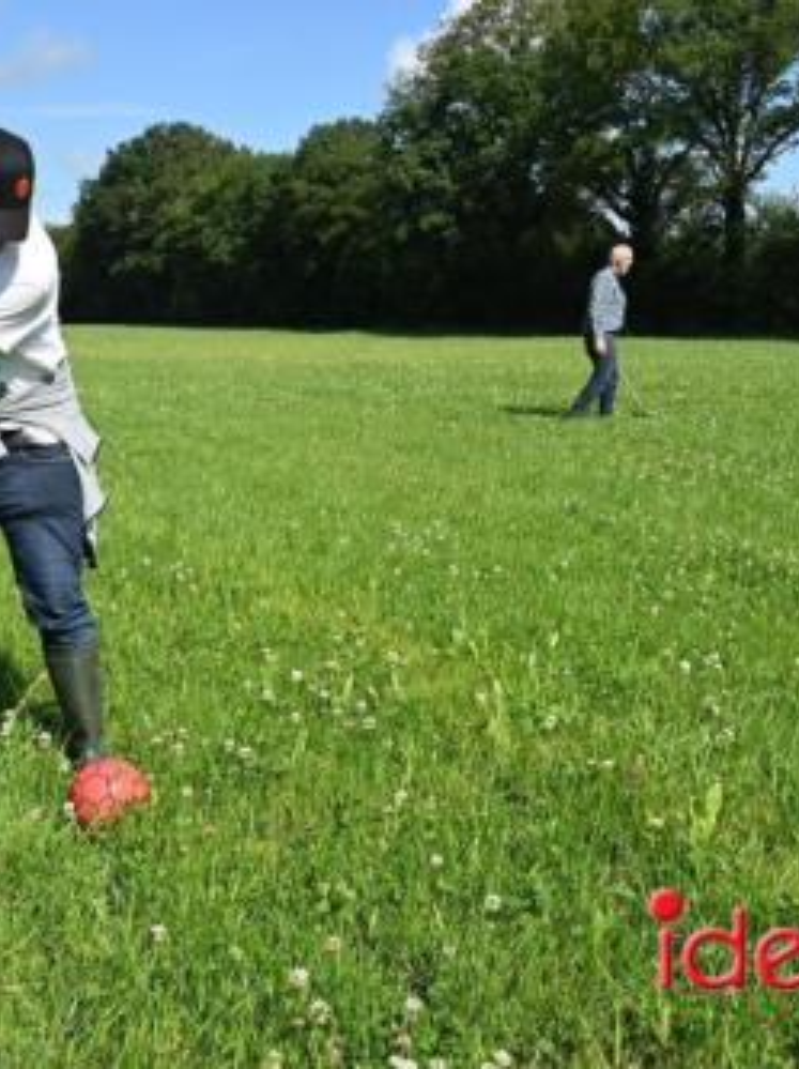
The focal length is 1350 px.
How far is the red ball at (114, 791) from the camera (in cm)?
502.1
